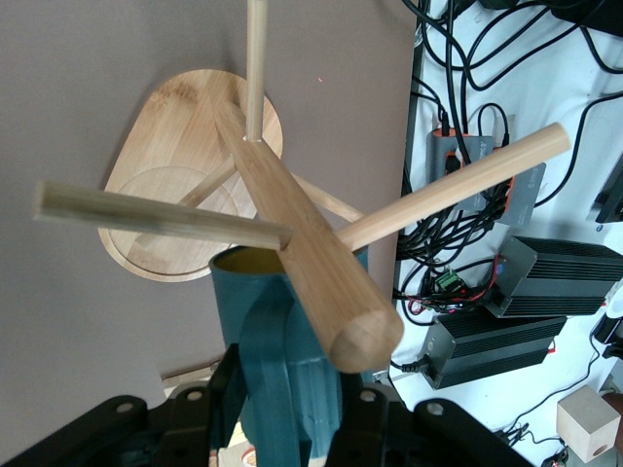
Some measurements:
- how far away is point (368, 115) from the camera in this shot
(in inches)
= 15.4
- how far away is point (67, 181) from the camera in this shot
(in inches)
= 12.8
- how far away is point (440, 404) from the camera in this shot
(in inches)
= 4.3
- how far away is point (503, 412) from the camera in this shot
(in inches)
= 35.8
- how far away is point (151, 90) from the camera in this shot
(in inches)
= 12.3
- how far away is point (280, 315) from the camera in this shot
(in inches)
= 6.2
